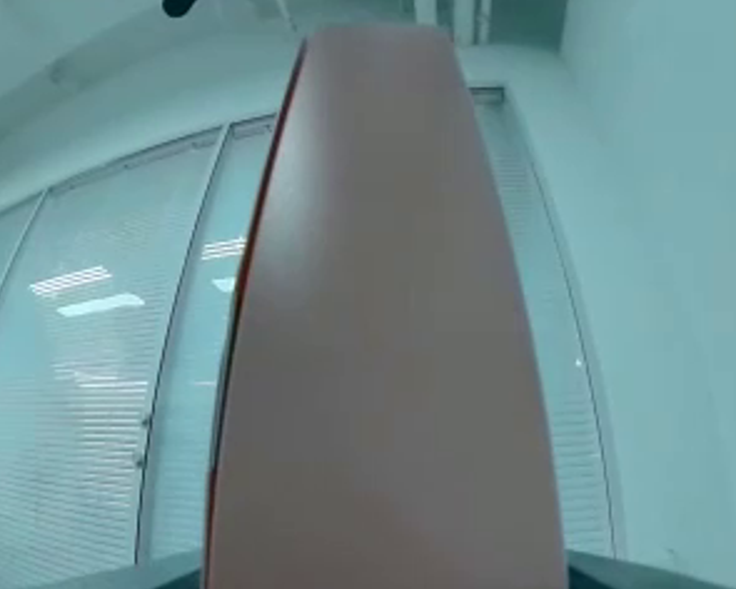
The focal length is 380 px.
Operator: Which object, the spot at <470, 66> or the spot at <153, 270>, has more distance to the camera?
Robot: I think the spot at <470, 66>.
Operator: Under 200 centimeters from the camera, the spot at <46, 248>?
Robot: yes
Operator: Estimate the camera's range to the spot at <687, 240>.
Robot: Somewhere near 71.0 centimeters.
